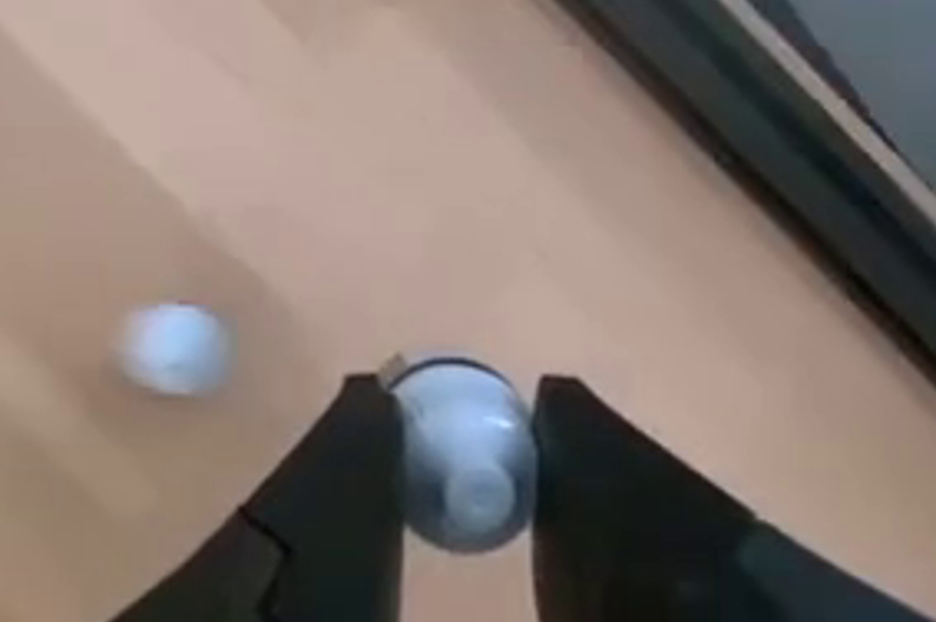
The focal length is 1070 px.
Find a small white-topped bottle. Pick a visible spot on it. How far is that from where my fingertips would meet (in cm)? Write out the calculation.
Where the fingertips would meet: pixel (471, 454), depth: about 10.9 cm
Small white-topped bottle: pixel (464, 461), depth: about 9.9 cm
Ahead = object depth - fingertip depth = 9.9 - 10.9 = -1.0 cm
Right of the fingertips: about -0.2 cm
Down from the fingertips: about -0.1 cm
Total distance = sqrt(ahead^2 + right^2 + down^2) = sqrt((-1.0)^2 + (-0.2)^2 + (-0.1)^2) = 1.0 cm
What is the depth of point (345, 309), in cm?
24.3
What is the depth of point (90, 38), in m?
0.24
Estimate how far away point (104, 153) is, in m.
0.24
